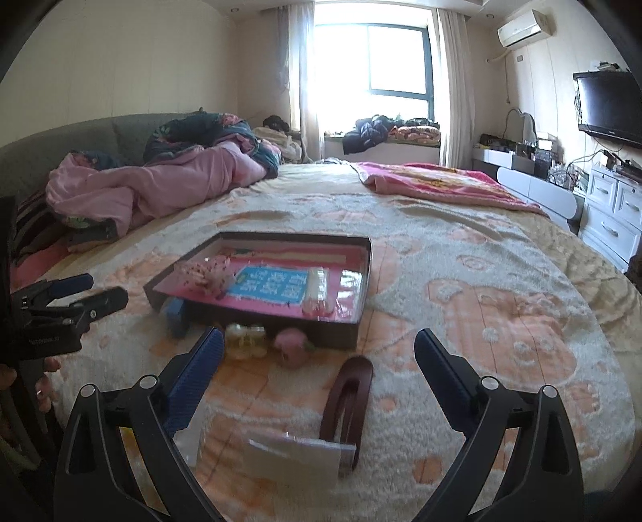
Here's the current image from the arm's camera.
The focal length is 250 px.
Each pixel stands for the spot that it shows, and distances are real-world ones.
The vector from pixel (x=236, y=333) to pixel (x=458, y=128) has a length of 304 centimeters.
Along the optical axis, pixel (x=458, y=128) is offset behind pixel (x=169, y=322) by 193 centimeters.
Between pixel (x=505, y=209) and pixel (x=284, y=242), the one more in the foreground is pixel (x=284, y=242).
